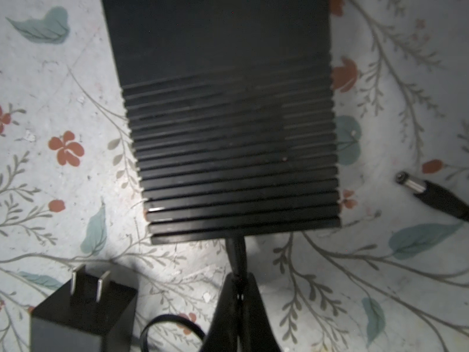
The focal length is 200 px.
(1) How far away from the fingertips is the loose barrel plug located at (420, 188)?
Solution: Around 8.8 centimetres
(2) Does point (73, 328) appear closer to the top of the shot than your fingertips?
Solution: No
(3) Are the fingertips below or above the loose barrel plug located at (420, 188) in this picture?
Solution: Below
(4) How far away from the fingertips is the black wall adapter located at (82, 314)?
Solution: Around 7.0 centimetres
